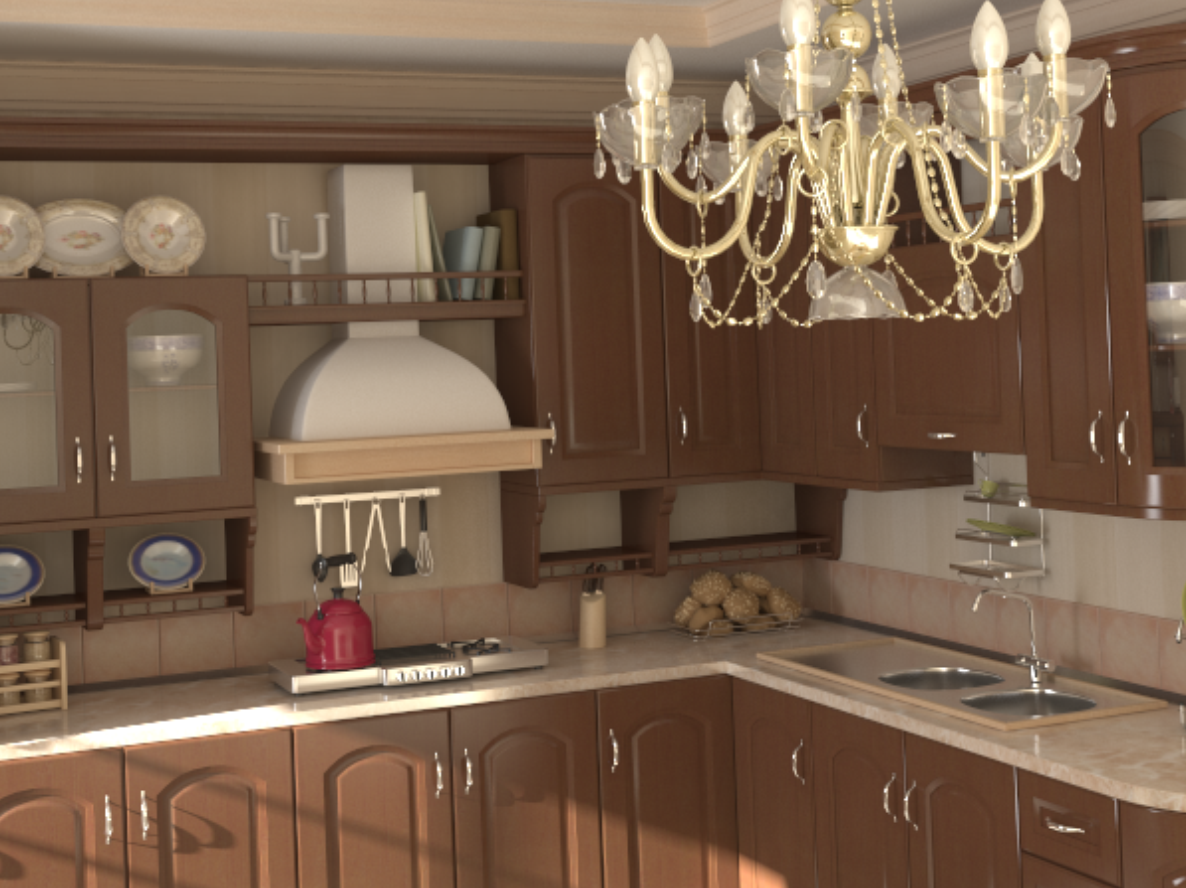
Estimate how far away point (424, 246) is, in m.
4.918
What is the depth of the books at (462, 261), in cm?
498.9
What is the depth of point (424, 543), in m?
4.990
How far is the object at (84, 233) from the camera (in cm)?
456.5
